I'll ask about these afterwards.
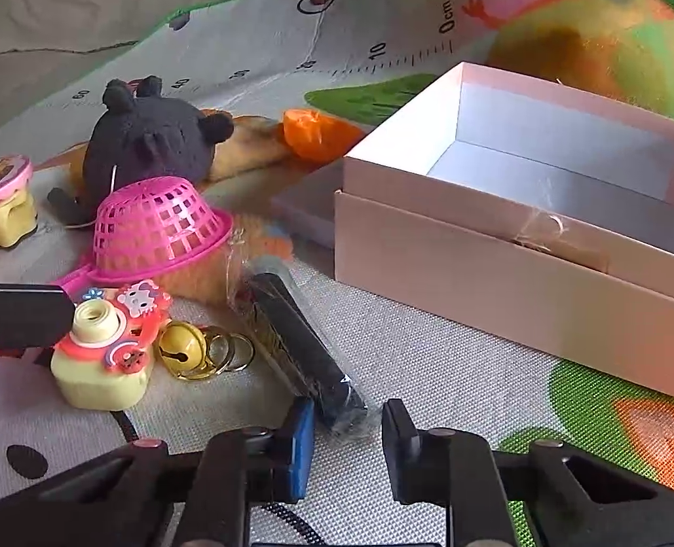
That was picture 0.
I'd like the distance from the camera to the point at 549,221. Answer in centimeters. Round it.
17 cm

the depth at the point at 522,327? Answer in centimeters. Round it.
20 cm

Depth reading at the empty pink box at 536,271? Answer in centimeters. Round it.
18 cm

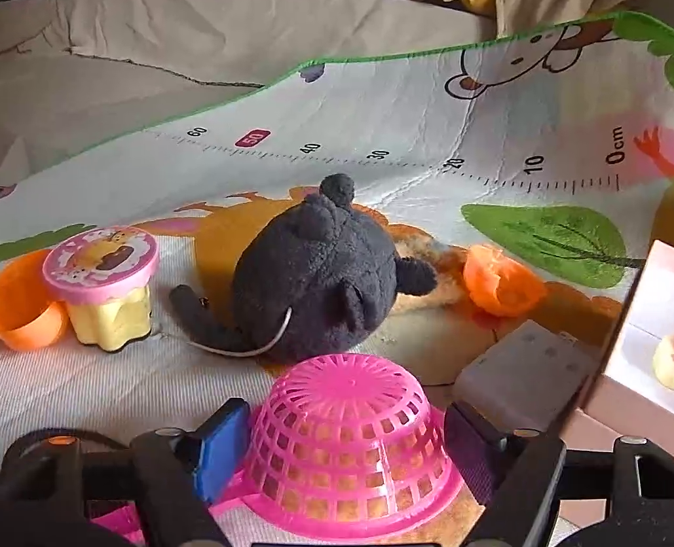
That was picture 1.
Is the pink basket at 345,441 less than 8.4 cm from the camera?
Nope

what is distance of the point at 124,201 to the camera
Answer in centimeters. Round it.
54 cm

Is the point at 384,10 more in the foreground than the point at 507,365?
Nope

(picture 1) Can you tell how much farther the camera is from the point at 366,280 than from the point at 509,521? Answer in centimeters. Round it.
14 cm

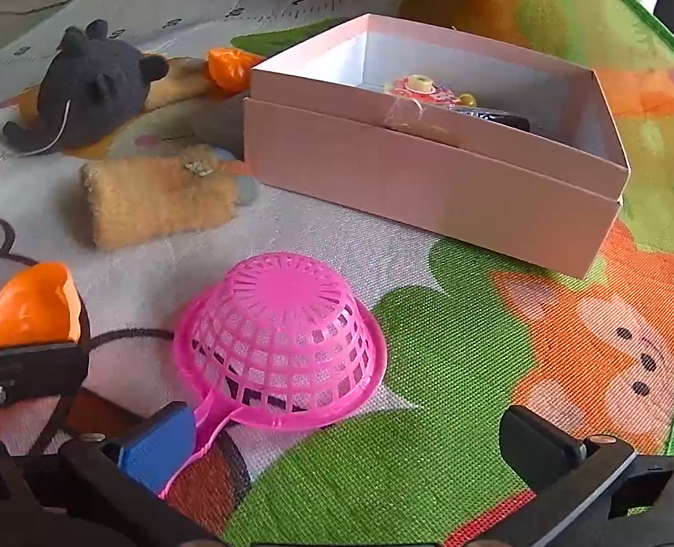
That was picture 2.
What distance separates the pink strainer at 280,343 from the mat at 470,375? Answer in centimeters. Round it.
9 cm

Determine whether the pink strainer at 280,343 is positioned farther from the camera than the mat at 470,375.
Nope

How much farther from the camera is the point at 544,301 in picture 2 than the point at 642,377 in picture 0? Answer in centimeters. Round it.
5 cm

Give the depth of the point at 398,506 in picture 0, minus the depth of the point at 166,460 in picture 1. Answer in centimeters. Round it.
7 cm

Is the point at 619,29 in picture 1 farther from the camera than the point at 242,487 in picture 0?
Yep

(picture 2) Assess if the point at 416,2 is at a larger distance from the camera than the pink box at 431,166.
Yep

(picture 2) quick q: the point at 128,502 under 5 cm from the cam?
Nope

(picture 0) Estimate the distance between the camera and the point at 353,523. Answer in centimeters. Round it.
14 cm

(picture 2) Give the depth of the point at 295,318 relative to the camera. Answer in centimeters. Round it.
14 cm

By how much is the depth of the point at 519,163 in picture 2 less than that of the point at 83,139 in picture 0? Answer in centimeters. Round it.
37 cm

